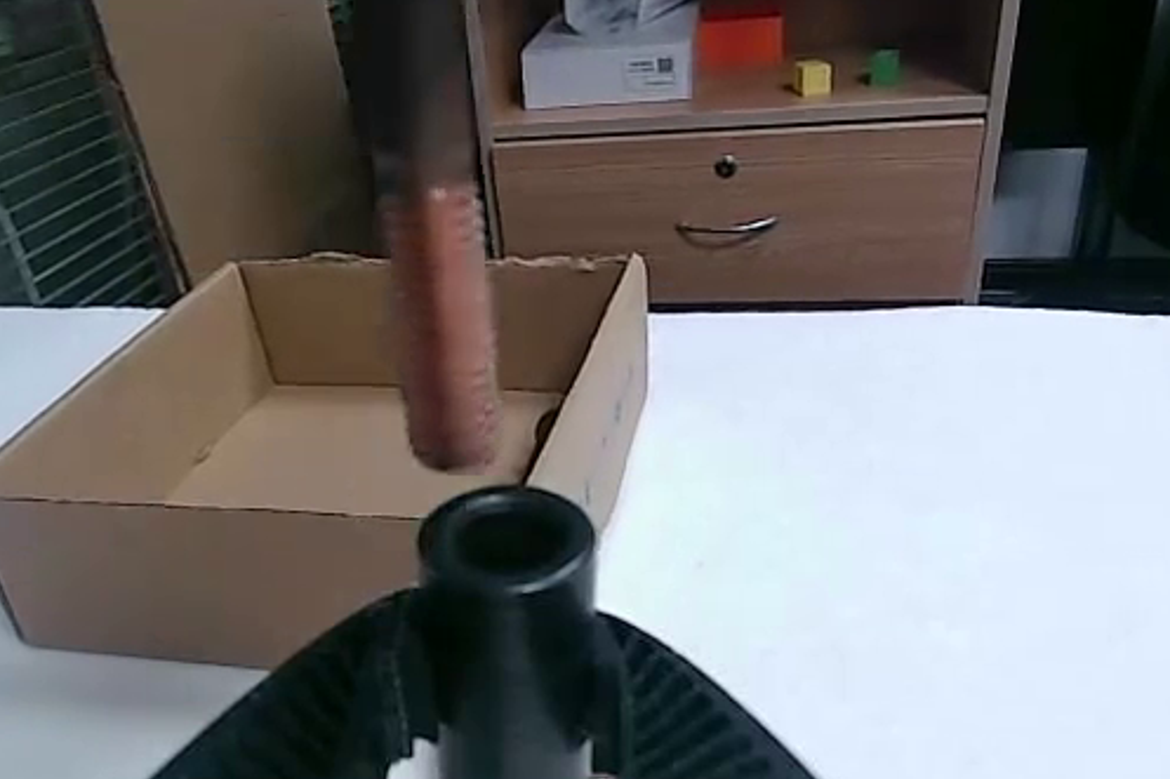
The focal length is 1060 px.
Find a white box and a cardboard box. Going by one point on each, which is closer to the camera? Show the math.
White box: at (641, 64), depth ≈ 112.3 cm
Cardboard box: at (257, 387), depth ≈ 40.2 cm
Depths: 40.2 < 112.3
Closer to the camera: cardboard box
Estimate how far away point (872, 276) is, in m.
1.131
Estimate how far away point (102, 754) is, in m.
0.256
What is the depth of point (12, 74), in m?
1.178
